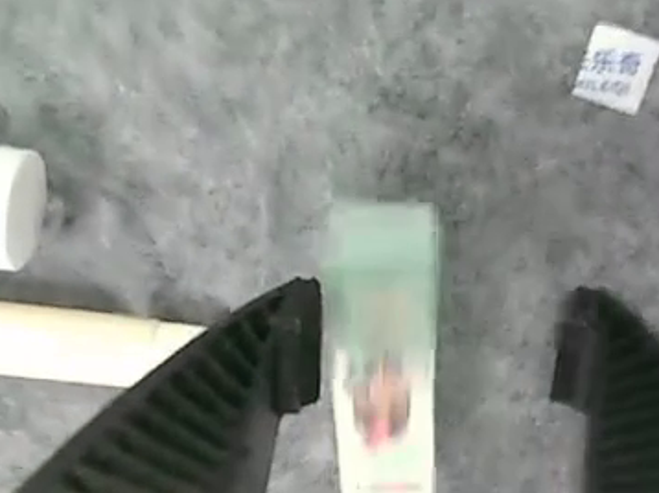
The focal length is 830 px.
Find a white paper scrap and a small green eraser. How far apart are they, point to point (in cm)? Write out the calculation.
White paper scrap: at (621, 57), depth ≈ 14.7 cm
Small green eraser: at (370, 407), depth ≈ 13.5 cm
Offset in the image plane ≈ 7.3 cm
Depth offset = 14.7 − 13.5 = 1.2 cm
Total distance = √(offset in the image plane² + depth offset²) = √(7.3² + 1.2²) = 7.4 cm
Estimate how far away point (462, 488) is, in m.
0.168
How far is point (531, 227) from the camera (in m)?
0.154
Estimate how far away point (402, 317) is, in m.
0.131
